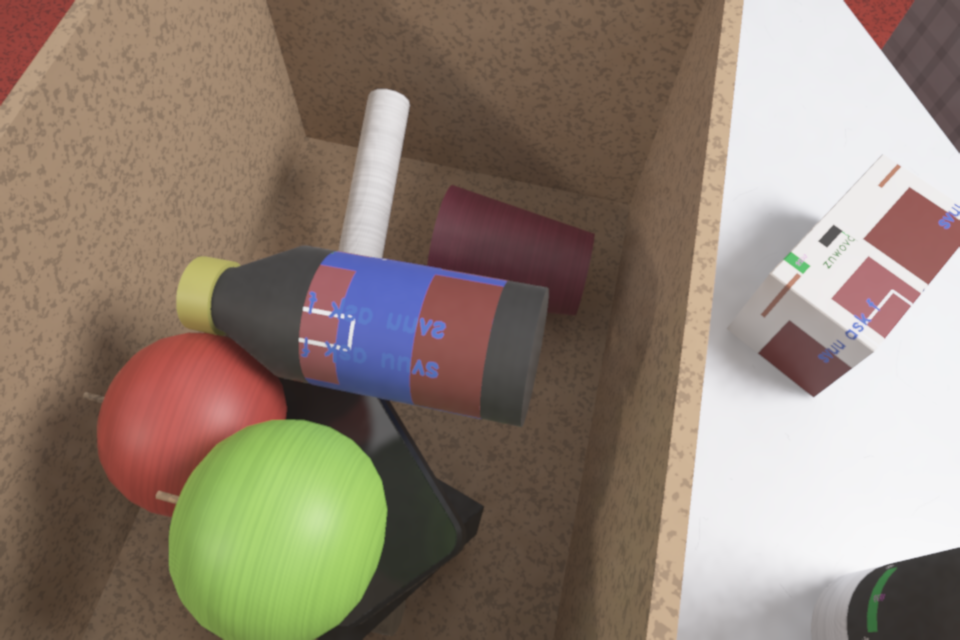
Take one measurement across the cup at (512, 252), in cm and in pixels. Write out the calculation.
Actual size ≈ 9.1 cm
Endpoints: (435, 226), (585, 277)
Size in pixels = √((585 − 435)² + (277 − 226)²) = 158 px
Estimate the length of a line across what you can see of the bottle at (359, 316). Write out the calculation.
Actual size ≈ 5.0 cm
Endpoints: (345, 390), (371, 257)
Size in pixels = √((371 − 345)² + (390 − 257)²) = 136 px
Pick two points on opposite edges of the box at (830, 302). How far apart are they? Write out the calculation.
Actual size ≈ 14.3 cm
Endpoints: (777, 368), (927, 183)
Size in pixels = √((927 − 777)² + (368 − 183)²) = 238 px
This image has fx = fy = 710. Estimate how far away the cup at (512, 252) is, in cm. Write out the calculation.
Distance from the camera = focal length × actual size ÷ size in pixels = 710 × 9.1 ÷ 158 = 40.9 cm
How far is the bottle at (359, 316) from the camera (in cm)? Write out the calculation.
Distance from the camera = focal length × actual size ÷ size in pixels = 710 × 5.0 ÷ 136 = 26.1 cm
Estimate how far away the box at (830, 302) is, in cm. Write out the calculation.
Distance from the camera = focal length × actual size ÷ size in pixels = 710 × 14.3 ÷ 238 = 42.7 cm
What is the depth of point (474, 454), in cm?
42.5
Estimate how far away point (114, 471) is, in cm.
25.4
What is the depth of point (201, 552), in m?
0.20
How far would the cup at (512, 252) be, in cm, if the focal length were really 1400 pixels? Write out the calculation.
Distance from the camera = focal length × actual size ÷ size in pixels = 1400 × 9.1 ÷ 158 = 80.6 cm
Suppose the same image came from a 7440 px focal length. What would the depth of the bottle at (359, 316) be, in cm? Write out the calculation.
Distance from the camera = focal length × actual size ÷ size in pixels = 7440 × 5.0 ÷ 136 = 273.5 cm
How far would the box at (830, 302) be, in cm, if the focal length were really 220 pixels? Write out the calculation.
Distance from the camera = focal length × actual size ÷ size in pixels = 220 × 14.3 ÷ 238 = 13.2 cm
